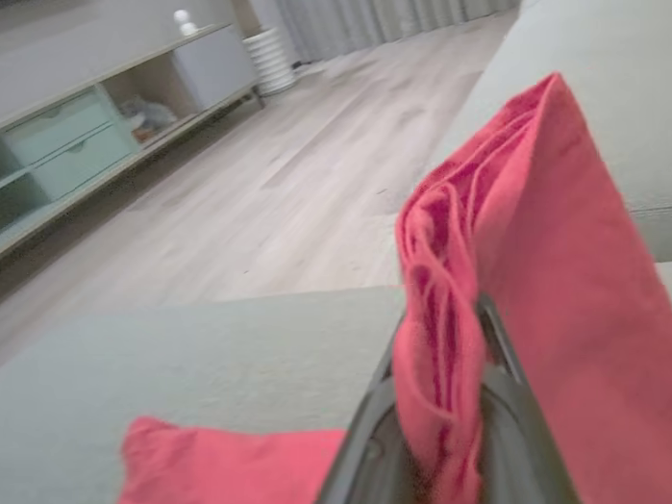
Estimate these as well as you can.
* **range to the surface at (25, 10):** 92.3 in
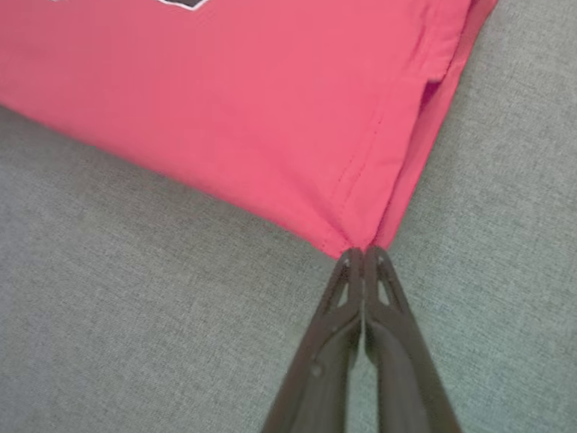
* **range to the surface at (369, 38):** 7.3 in
